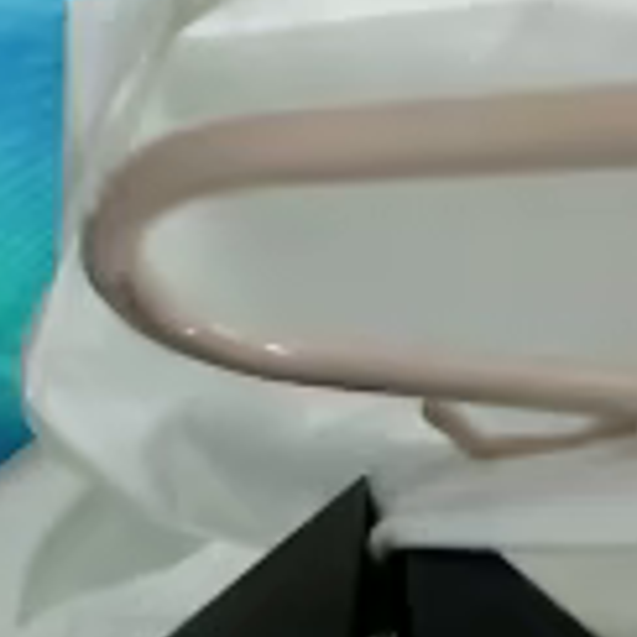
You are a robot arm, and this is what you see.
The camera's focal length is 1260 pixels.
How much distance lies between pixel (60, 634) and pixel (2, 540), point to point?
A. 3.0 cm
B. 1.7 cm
A
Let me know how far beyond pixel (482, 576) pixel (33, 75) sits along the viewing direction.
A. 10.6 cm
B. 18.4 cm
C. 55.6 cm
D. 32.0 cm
B
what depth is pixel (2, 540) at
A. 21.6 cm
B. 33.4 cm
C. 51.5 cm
B
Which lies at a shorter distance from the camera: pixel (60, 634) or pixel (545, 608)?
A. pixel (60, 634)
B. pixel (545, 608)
B
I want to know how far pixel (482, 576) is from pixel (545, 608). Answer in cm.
0.8 cm
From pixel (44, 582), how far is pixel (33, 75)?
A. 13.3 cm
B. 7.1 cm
A
